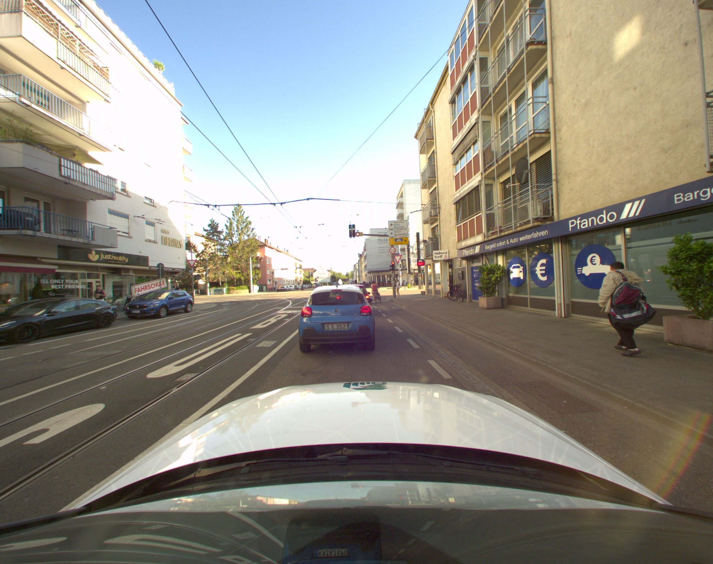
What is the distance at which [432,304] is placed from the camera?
14.5 meters

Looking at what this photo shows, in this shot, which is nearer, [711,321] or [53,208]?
[711,321]

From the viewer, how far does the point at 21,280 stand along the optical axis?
12.8 m

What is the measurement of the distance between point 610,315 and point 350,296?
4.64 m

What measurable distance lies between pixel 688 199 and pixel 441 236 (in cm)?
1412

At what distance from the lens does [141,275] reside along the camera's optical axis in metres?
21.0

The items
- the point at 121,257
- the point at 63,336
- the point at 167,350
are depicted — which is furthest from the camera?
the point at 121,257

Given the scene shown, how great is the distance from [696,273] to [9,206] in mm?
24144

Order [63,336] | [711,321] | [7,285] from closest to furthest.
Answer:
[711,321]
[63,336]
[7,285]

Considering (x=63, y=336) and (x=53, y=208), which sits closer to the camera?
(x=63, y=336)

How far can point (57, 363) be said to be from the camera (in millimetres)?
5689

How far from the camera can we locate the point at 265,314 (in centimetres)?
1397

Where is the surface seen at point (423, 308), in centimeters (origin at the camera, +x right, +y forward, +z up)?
(308, 1332, -138)

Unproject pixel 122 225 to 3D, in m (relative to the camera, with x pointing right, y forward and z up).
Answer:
(-15.93, 17.75, 3.63)

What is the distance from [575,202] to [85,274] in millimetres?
23917

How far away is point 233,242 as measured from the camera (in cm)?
6216

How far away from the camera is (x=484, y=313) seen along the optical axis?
9.97m

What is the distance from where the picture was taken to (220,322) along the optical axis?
11419 millimetres

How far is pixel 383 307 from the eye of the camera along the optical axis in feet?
53.9

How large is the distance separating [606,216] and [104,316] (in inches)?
730

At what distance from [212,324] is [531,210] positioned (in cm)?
1258

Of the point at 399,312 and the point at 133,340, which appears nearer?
the point at 133,340

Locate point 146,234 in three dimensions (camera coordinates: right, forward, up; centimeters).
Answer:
(-1596, 1981, 338)
